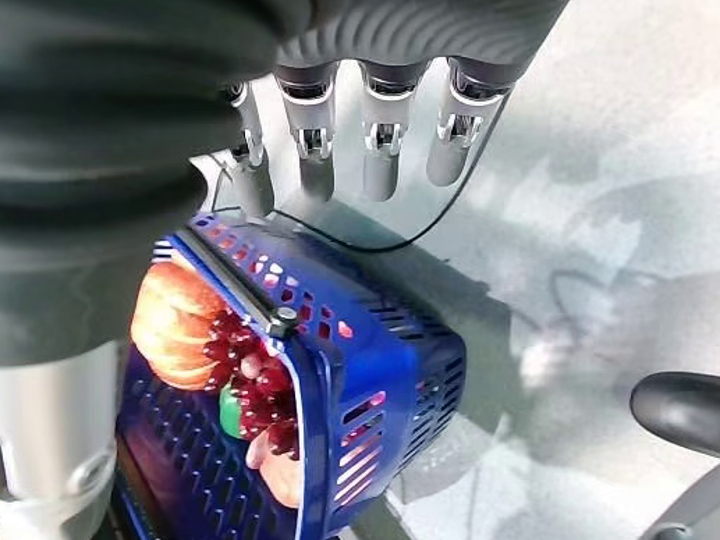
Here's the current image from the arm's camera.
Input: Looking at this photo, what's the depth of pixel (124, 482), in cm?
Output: about 45.5 centimeters
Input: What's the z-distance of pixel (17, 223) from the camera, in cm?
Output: about 4.8 centimeters
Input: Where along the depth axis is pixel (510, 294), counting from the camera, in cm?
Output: about 58.3 centimeters
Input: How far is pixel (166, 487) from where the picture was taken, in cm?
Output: about 46.9 centimeters
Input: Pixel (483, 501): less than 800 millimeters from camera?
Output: yes
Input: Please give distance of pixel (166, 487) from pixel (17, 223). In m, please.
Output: about 0.517 meters
